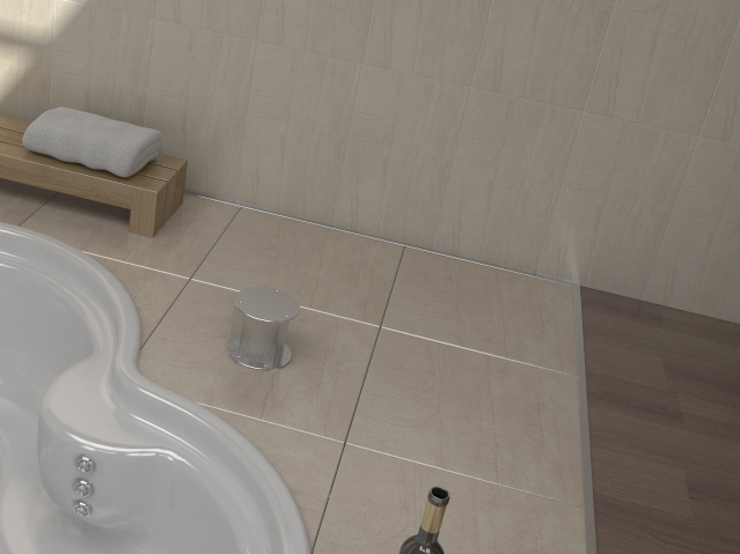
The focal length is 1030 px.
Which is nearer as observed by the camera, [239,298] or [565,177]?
[239,298]

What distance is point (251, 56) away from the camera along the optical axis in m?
2.85

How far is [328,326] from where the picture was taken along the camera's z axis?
8.31ft

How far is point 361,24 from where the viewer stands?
9.06 feet

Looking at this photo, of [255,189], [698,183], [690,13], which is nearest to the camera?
[690,13]

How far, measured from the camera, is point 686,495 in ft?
7.27

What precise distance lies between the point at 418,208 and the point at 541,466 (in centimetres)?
100

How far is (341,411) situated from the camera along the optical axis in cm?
223

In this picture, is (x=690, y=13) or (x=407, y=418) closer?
(x=407, y=418)

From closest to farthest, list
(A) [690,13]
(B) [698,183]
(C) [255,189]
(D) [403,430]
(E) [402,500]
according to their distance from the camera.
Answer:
1. (E) [402,500]
2. (D) [403,430]
3. (A) [690,13]
4. (B) [698,183]
5. (C) [255,189]

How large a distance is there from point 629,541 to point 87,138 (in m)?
1.68

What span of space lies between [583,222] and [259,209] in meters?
0.93

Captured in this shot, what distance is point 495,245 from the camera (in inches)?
118

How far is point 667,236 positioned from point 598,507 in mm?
1029

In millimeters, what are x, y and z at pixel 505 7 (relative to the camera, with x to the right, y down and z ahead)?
(353, -705, 2688)

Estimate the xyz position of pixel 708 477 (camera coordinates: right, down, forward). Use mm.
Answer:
(721, 427, 2291)

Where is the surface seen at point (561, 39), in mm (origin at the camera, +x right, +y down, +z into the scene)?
(497, -620, 2704)

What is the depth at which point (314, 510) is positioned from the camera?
6.35 ft

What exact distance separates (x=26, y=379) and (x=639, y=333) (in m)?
1.64

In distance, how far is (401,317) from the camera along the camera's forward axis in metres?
2.64

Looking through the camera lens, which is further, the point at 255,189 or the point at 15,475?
the point at 255,189

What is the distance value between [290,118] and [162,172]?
398 mm

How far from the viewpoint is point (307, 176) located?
9.79ft
